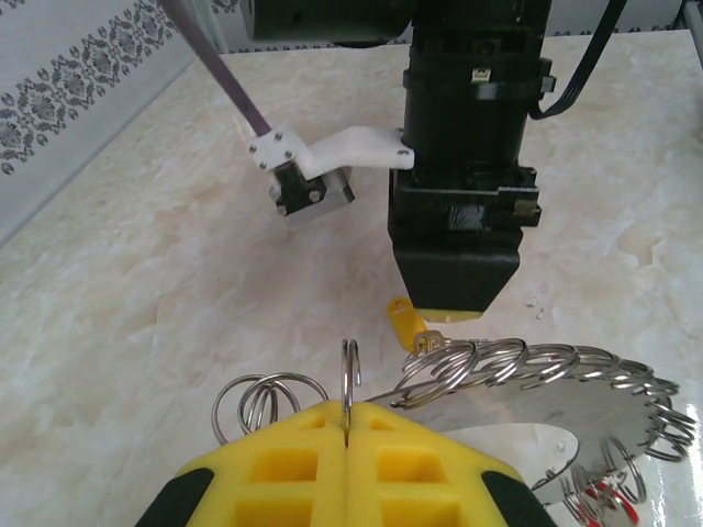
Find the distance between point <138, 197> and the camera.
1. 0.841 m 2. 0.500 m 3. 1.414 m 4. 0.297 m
2. 0.500 m
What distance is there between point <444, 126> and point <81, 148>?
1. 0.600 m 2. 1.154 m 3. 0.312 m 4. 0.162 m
1. 0.600 m
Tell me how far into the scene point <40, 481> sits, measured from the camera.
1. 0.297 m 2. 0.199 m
1. 0.297 m
